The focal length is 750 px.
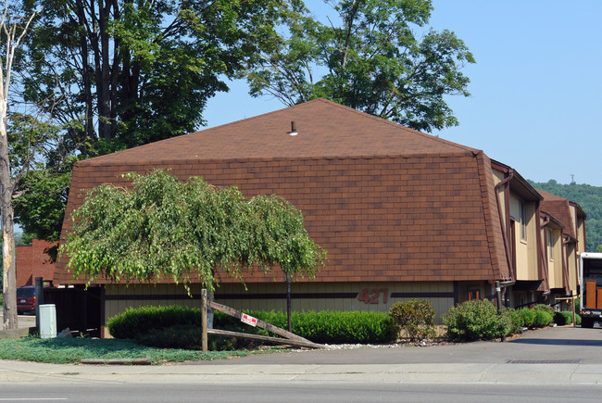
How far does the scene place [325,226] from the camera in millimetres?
23578

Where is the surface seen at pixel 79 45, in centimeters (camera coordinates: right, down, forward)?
(-1120, -786, 3803)

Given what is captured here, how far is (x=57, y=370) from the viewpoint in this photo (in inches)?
682

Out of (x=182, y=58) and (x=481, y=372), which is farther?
(x=182, y=58)

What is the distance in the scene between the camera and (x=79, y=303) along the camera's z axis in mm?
27047

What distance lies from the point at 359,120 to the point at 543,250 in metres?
13.4

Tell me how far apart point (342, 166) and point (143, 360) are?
9521 mm

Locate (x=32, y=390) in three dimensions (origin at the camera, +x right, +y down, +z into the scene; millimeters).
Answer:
(-4884, 3442, 13719)

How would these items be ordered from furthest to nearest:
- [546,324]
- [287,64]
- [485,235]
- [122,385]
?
[287,64], [546,324], [485,235], [122,385]

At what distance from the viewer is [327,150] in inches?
993

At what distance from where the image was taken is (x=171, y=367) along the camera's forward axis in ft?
56.5

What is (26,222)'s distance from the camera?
3353 cm

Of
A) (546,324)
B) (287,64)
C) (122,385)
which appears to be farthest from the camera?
(287,64)

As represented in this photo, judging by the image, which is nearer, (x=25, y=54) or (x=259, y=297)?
(x=259, y=297)

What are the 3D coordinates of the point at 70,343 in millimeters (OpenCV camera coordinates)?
(-6389, 3934, 20906)

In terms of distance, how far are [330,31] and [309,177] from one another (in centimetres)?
2560

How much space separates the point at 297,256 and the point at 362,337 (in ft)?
12.0

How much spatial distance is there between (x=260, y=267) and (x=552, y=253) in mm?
25893

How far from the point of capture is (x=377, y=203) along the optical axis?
77.6 feet

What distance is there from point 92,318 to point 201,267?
425 inches

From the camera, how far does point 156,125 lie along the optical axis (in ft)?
116

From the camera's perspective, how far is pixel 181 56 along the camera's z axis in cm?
3456

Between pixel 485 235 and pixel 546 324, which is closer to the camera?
pixel 485 235
